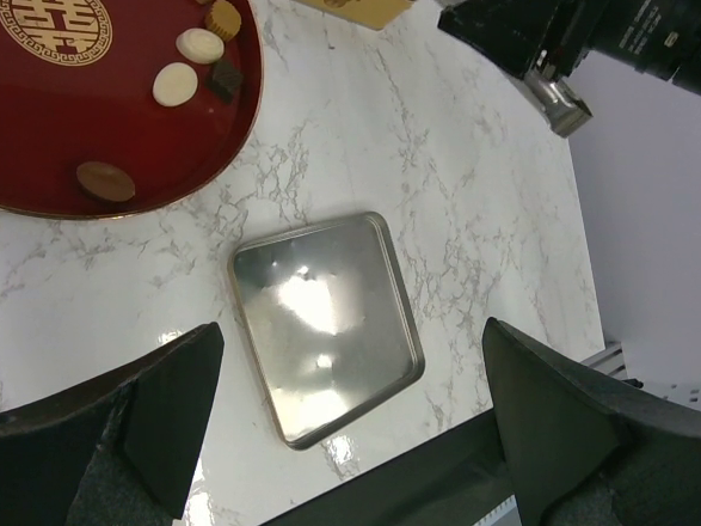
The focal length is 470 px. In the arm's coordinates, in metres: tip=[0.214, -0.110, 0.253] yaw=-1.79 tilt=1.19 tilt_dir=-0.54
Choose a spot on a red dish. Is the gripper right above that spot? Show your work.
Red dish: pixel (65, 57)
Going straight down, the gripper lands at: (147, 350)
Error right in the picture ≈ -0.074 m
Error up in the picture ≈ 0.202 m
Picture right, in the arm's axes = (cos(yaw), sin(yaw)) = (cos(-1.79), sin(-1.79)) = (-0.217, -0.976)
Picture up, in the arm's axes = (-sin(yaw), cos(yaw)) = (0.976, -0.217)
Move = error right × picture right + error up × picture up = -0.074 × (-0.217, -0.976) + 0.202 × (0.976, -0.217) = (0.213, 0.028) m
New position = tip + move = (0.214, -0.110) + (0.213, 0.028) = (0.427, -0.082) m
Length of the move = √(0.213² + 0.028²) = 0.215 m
Lined up (within 0.02 m)? 0.215 ≥ 0.02, so no
